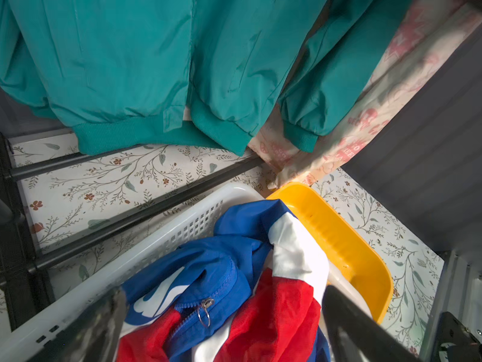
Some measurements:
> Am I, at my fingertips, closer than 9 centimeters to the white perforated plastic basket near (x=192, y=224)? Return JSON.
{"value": false}
